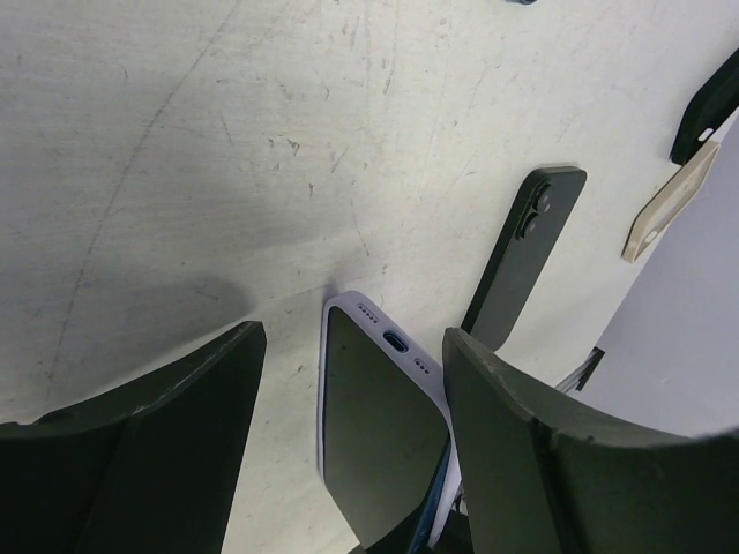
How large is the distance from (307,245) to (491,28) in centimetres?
10.3

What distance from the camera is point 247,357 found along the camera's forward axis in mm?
132

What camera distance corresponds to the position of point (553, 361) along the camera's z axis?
1.841 feet

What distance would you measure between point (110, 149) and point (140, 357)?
0.212 ft

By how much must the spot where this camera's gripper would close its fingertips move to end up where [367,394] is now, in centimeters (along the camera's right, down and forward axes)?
(0.5, 2.6, 2.7)

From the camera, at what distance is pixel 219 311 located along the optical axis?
0.488 ft

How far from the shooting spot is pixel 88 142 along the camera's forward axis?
9.8cm

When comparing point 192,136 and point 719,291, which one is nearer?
point 192,136

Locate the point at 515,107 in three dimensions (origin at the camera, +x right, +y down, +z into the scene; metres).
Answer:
(0.067, -0.078, 0.203)

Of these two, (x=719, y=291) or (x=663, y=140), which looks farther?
(x=719, y=291)

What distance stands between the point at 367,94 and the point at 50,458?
4.96 inches

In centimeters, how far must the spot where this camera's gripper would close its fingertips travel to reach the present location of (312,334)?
4.5

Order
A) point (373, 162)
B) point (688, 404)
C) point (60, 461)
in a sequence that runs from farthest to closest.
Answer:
point (688, 404), point (373, 162), point (60, 461)

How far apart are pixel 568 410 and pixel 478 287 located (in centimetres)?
20.2

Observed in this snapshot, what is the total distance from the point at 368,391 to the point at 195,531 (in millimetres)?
89

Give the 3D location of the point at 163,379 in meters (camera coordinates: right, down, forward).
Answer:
(-0.043, 0.020, 0.095)

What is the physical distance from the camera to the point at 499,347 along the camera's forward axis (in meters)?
0.35

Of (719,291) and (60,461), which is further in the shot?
(719,291)

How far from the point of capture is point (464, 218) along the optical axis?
224 millimetres

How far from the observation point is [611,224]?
0.41 meters

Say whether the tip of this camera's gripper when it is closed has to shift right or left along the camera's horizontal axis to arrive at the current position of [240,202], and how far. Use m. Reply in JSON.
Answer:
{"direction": "left", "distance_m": 0.032}

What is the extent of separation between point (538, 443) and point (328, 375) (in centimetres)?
14.2

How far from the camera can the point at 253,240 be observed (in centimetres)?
14.3

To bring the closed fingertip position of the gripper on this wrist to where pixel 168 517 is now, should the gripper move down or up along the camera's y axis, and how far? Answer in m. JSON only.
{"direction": "down", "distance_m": 0.026}

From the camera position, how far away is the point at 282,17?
0.11 meters

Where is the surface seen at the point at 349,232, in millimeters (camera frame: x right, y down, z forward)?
(-7, -19, 171)

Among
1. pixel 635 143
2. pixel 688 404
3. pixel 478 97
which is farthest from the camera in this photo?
pixel 688 404
